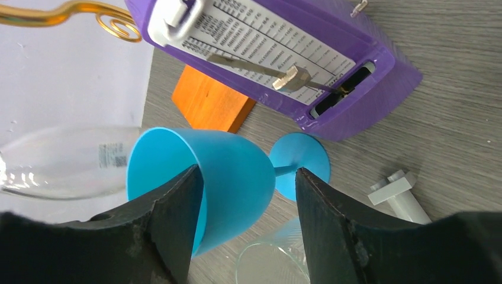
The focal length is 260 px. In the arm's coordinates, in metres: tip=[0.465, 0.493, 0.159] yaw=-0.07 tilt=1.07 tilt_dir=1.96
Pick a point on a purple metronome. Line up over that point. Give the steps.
Purple metronome: at (303, 55)
Where the gripper would land: (247, 171)
Gap right in the image ≈ 0.033 m
Gap up in the image ≈ 0.063 m
Image right, in the arm's axes = (cos(yaw), sin(yaw)) = (cos(-0.07), sin(-0.07)) = (0.998, -0.070)
Image up, in the arm's axes = (-sin(yaw), cos(yaw)) = (0.070, 0.998)
Move = gap right · image right + gap up · image up = 0.033 · (0.998, -0.070) + 0.063 · (0.070, 0.998) = (0.037, 0.061) m
New position = tip + move = (0.465, 0.493) + (0.037, 0.061) = (0.502, 0.554) m
Distance to move = √(0.037² + 0.061²) = 0.071 m
Lined up before moving (within 0.02 m)? 0.071 ≥ 0.02, so no
